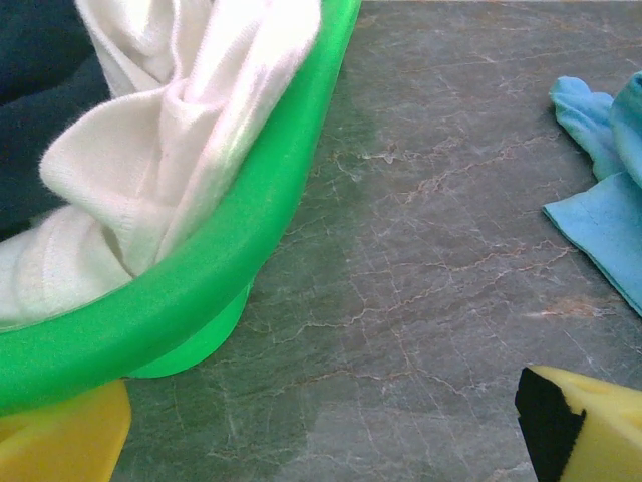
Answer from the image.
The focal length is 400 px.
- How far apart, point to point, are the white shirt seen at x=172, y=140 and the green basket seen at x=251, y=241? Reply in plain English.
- Taking depth into account, the white shirt seen at x=172, y=140 and the green basket seen at x=251, y=241 are 2.7 cm apart.
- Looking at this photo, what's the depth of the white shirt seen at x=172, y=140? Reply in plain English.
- The white shirt seen at x=172, y=140 lies at roughly 8.2 cm from the camera.
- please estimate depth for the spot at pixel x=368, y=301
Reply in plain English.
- The estimated depth of the spot at pixel x=368, y=301 from the camera is 17.9 cm.
